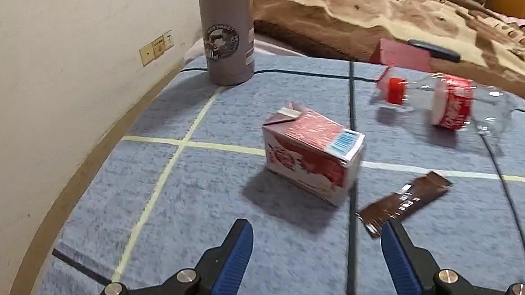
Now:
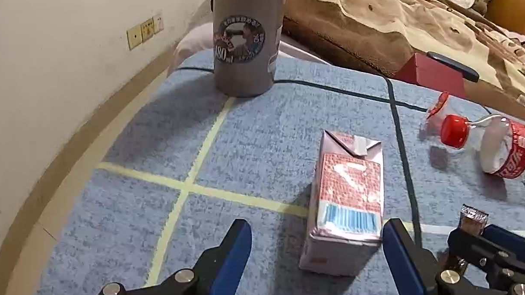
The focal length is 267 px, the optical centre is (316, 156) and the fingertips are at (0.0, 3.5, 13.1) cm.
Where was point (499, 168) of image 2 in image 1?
[442, 118]
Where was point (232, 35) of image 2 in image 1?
[214, 39]
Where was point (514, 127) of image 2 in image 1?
[450, 80]
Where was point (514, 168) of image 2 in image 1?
[457, 116]
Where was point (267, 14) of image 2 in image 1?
[238, 21]
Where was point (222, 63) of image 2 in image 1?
[211, 61]
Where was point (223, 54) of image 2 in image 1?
[211, 54]
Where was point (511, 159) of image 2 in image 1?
[451, 108]
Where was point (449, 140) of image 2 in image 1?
[390, 98]
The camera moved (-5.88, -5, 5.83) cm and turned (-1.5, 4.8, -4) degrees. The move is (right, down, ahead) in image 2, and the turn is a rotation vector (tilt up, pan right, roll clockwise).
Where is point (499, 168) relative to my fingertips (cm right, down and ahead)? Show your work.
In image 1: (442, 118)
Lens distortion: too large to triangulate
Estimated depth ≈ 20.5 cm
Right of the camera ≈ 17.1 cm
Down from the camera ≈ 1.1 cm
Offset = (right, down, depth) - fingertips = (17.1, 1.1, 20.5) - (0.0, 3.5, 13.1) = (17.1, -2.4, 7.4) cm
Between the fingers? no
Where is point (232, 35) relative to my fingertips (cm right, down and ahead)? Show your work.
In image 1: (214, 39)
Lens distortion: too large to triangulate
Estimated depth ≈ 19.9 cm
Right of the camera ≈ -7.0 cm
Down from the camera ≈ -10.2 cm
Offset = (right, down, depth) - fingertips = (-7.0, -10.2, 19.9) - (0.0, 3.5, 13.1) = (-7.0, -13.7, 6.8) cm
Between the fingers? no
